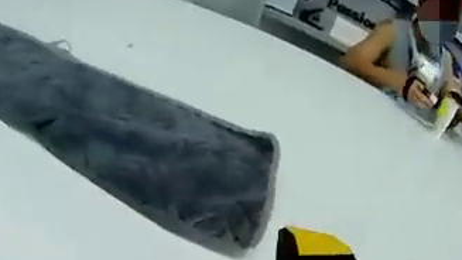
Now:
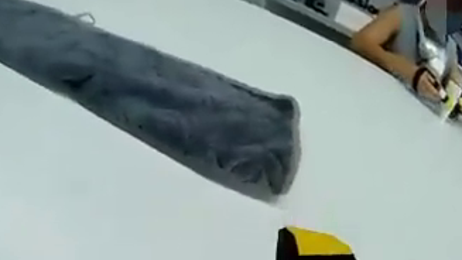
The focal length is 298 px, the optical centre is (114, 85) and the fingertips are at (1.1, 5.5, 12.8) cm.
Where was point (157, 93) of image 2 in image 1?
[124, 138]
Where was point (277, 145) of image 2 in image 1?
[248, 196]
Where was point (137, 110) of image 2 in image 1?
[100, 157]
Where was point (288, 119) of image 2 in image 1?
[267, 162]
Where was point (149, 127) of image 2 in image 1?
[110, 177]
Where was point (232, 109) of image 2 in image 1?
[206, 152]
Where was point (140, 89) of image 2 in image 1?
[106, 133]
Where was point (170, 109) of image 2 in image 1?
[136, 155]
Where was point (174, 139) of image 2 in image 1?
[137, 189]
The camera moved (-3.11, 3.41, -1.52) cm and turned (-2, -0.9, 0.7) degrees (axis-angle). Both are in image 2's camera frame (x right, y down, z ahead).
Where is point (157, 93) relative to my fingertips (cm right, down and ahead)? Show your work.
Match in image 1: (124, 138)
Lens distortion: small
Corrected for the turn = (124, 138) rotated by (2, 0.9, -0.7) degrees = (129, 127)
Disparity in y = 127 − 93 = 34 px
Pixels from centre = 127 − 85 = 42 px
Depth = (focal length × move down − pixels from centre × move ahead) / disparity = (298 × 3.41 − 42 × (-1.52)) / 34 = (1016.18 − (-63.84)) / 34 = 1080.02 / 34 = 31.8 cm
Right of the camera = (x − centre x) × depth / focal length = (157 − 114) × 31.8 / 298 = 4.6 cm
Down from the camera = (y − centre y) × depth / focal length = (93 − 85) × 31.8 / 298 = 0.9 cm
From the fingertips = (right, down, depth) − fingertips = (4.6, 0.9, 31.8) − (1.1, 5.5, 12.8) = (3.5, -4.6, 19.0) cm
Would the fingertips close on that exact spot? no
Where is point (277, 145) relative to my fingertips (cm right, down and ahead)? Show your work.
Match in image 1: (248, 196)
Lens distortion: too large to triangulate
Estimated depth ≈ 25.6 cm
Right of the camera ≈ 15.9 cm
Down from the camera ≈ 5.8 cm
From the fingertips = (right, down, depth) − fingertips = (15.9, 5.8, 25.6) − (1.1, 5.5, 12.8) = (14.8, 0.3, 12.8) cm
Would the fingertips close on that exact spot? no
